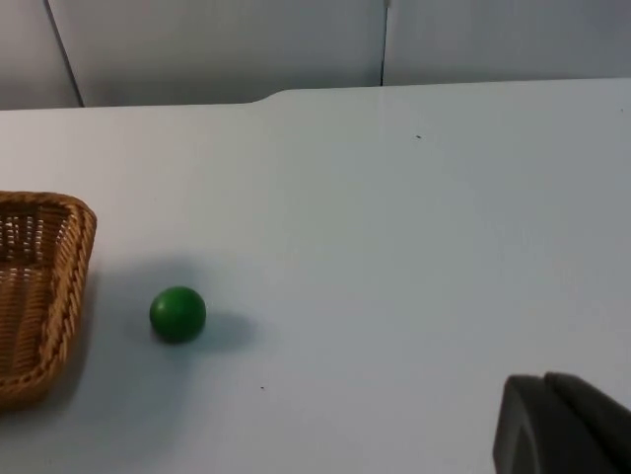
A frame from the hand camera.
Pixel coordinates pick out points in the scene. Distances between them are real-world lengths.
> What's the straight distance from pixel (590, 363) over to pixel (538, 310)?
5.9 centimeters
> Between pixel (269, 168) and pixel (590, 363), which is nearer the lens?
Pixel (590, 363)
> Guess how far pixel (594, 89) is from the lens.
74.1 centimeters
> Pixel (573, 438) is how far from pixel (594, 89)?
75.1 centimeters
